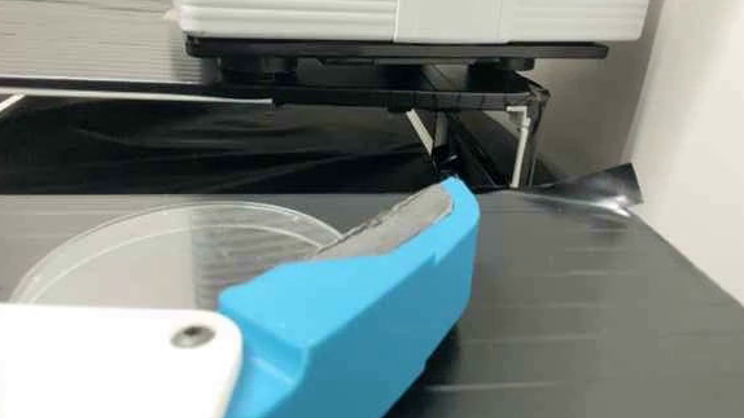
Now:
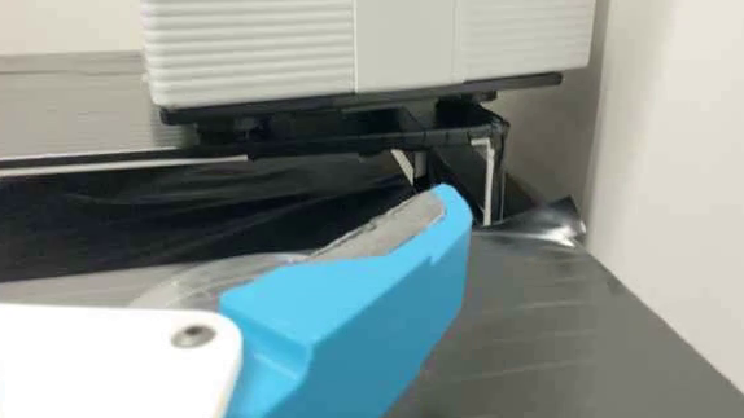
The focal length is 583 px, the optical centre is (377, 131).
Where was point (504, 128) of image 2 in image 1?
[544, 97]
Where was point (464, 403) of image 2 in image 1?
[520, 367]
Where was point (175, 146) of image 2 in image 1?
[197, 82]
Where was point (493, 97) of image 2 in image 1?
[531, 66]
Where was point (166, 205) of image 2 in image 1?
[178, 149]
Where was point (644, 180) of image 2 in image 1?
[687, 165]
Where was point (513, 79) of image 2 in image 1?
[560, 46]
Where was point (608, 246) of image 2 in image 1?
hidden
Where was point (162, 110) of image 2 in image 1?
[189, 40]
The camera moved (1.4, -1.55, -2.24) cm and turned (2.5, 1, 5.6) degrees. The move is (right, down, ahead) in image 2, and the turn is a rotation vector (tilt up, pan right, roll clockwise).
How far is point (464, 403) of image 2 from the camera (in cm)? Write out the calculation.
In image 1: (520, 367)
Lens distortion: small
Without the rotation = (520, 367) rotated by (-2.5, -1, -5.6) degrees = (536, 381)
Disparity in x = 536 - 464 = 72 px
Pixels from centre = 536 - 377 = 159 px
Depth = (focal length × move right - pixels from centre × move ahead) / disparity = (583 × 1.4 - 159 × (-2.24)) / 72 = (816.2 - (-356.16)) / 72 = 1172.36 / 72 = 16.3 cm
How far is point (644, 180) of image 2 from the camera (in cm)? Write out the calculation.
In image 1: (687, 165)
Lens distortion: small
Without the rotation = (687, 165) rotated by (-2.5, -1, -5.6) degrees = (678, 160)
Disparity in x = 678 - 644 = 34 px
Pixels from centre = 678 - 377 = 301 px
Depth = (focal length × move right - pixels from centre × move ahead) / disparity = (583 × 1.4 - 301 × (-2.24)) / 34 = (816.2 - (-674.24)) / 34 = 1490.44 / 34 = 43.8 cm
